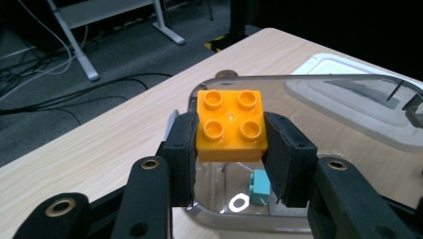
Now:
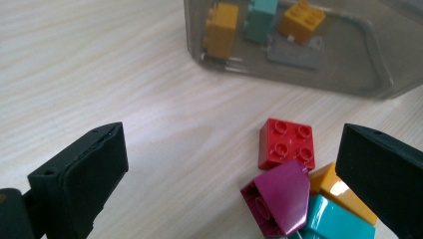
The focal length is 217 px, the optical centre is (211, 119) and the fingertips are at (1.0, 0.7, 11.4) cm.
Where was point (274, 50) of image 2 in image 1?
[274, 209]
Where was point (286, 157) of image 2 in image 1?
out of view
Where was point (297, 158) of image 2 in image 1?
out of view
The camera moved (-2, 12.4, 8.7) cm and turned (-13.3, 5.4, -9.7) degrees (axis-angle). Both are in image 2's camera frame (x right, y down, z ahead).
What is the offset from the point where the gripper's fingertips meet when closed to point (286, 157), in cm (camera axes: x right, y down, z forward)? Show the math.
Same point in image 1: out of view, so can't triangulate
Depth: about 13.9 cm
Right of the camera = (x - centre x) * depth / focal length = (286 - 211) * 13.9 / 217 = 4.8 cm
Down from the camera = (y - centre y) * depth / focal length = (157 - 119) * 13.9 / 217 = 2.4 cm
From the fingertips = (right, down, depth) - fingertips = (4.8, 2.4, 13.9) - (1.0, 0.7, 11.4) = (3.8, 1.7, 2.5) cm
Between the fingers? no
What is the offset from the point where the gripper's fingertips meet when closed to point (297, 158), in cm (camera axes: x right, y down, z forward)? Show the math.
Same point in image 1: out of view, so can't triangulate
Depth: about 13.9 cm
Right of the camera = (x - centre x) * depth / focal length = (297 - 211) * 13.9 / 217 = 5.5 cm
Down from the camera = (y - centre y) * depth / focal length = (158 - 119) * 13.9 / 217 = 2.5 cm
From the fingertips = (right, down, depth) - fingertips = (5.5, 2.5, 13.9) - (1.0, 0.7, 11.4) = (4.5, 1.8, 2.5) cm
Between the fingers? no
